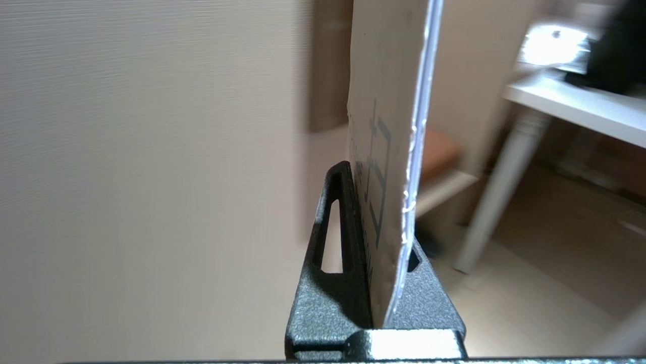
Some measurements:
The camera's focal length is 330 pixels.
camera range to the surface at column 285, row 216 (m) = 0.369
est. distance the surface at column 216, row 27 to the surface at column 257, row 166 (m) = 0.122
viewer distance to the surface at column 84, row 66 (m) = 0.188
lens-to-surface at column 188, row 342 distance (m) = 0.368
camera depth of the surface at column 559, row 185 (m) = 1.683
